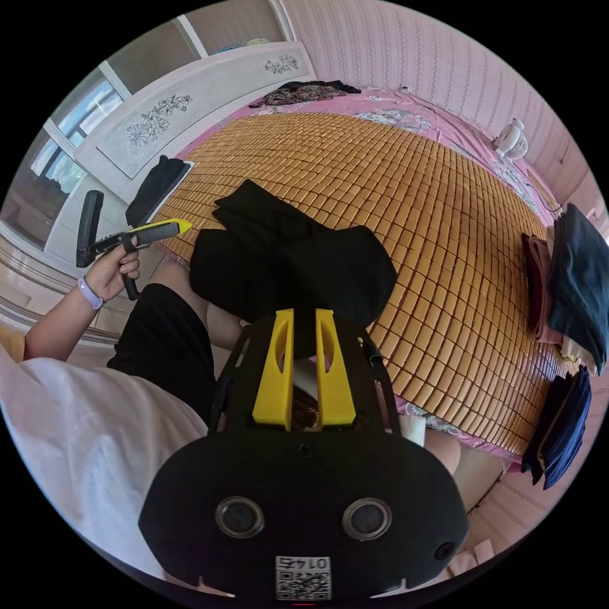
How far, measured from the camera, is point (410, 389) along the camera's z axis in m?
0.221

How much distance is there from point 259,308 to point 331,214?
0.220m

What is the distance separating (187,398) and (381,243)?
1.312ft

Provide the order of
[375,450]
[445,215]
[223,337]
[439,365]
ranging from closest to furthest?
[375,450], [439,365], [445,215], [223,337]

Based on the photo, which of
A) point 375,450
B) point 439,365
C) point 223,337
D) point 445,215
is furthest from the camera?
point 223,337

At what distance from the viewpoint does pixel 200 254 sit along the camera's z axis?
1.099 ft

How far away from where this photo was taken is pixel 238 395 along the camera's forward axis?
6.4 cm

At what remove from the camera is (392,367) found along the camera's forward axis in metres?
0.232

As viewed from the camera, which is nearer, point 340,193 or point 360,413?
point 360,413

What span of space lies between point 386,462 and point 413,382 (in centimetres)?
23.6

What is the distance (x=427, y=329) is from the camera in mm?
234

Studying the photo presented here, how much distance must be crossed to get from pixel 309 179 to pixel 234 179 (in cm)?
21.1

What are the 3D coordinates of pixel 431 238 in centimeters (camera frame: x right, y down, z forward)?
(23.6, -13.6, 26.6)

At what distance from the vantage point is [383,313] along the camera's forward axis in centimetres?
25.1

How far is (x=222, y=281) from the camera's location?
31.8 centimetres

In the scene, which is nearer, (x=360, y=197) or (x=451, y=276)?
(x=451, y=276)

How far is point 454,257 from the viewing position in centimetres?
24.9

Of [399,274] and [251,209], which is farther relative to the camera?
[251,209]

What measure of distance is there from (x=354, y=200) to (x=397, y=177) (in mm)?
151

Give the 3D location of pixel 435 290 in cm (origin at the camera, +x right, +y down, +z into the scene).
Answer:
(21.4, -3.3, 24.5)

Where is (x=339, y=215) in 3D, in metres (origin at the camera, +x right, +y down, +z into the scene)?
(0.065, -0.181, 0.305)

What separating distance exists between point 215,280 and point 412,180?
504 mm

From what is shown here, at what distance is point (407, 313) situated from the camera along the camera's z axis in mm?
245
